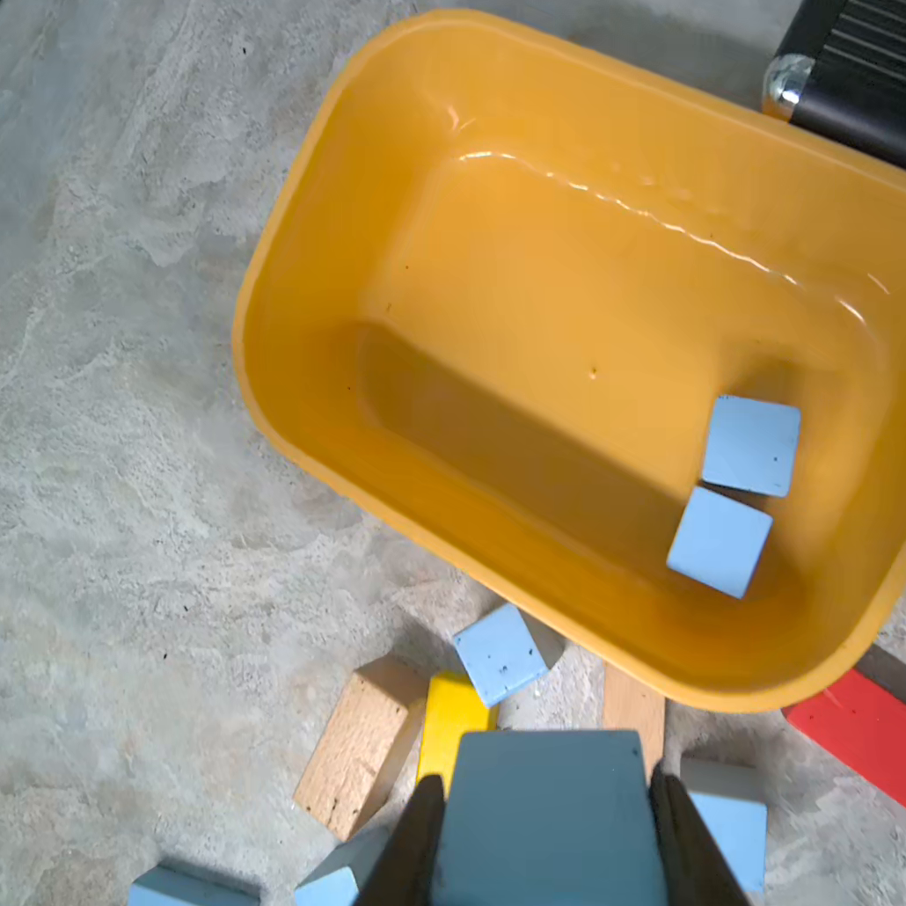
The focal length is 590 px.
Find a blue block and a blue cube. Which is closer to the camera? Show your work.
Blue block: pixel (551, 878), depth ≈ 7.4 cm
Blue cube: pixel (721, 529), depth ≈ 21.3 cm
Depths: 7.4 < 21.3
Answer: blue block
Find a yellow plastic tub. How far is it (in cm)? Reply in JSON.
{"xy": [557, 247], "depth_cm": 26.1}
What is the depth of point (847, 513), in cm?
22.5
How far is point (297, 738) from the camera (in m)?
0.283
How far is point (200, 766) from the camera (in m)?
0.294
